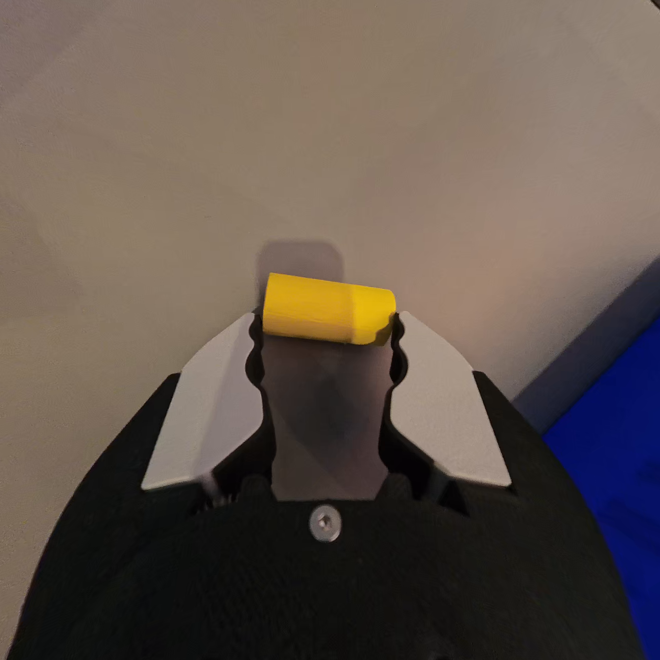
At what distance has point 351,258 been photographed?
0.528 feet

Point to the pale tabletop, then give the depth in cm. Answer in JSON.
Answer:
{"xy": [321, 143], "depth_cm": 16.2}

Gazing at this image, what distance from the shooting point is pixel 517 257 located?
0.553 ft

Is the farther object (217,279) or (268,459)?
(217,279)

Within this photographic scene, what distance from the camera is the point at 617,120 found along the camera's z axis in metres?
0.18

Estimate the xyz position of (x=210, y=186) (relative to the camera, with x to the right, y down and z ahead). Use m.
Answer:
(-0.067, -0.081, 0.156)

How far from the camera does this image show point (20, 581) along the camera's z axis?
0.462 feet

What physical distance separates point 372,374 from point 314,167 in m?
0.12

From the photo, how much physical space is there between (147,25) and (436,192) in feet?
0.62

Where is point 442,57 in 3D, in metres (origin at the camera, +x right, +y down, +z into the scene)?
(0.069, -0.166, 0.169)

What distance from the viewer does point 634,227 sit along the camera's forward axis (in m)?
0.17

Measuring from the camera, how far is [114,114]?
153mm

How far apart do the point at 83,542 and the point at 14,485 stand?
15.4 centimetres

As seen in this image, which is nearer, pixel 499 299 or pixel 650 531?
pixel 650 531

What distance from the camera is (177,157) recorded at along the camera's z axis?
0.508 feet

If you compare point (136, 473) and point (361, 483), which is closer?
point (136, 473)

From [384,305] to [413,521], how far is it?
93 millimetres

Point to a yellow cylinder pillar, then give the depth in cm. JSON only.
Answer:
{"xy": [327, 309], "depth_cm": 12.6}

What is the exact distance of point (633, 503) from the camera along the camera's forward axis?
0.343 ft
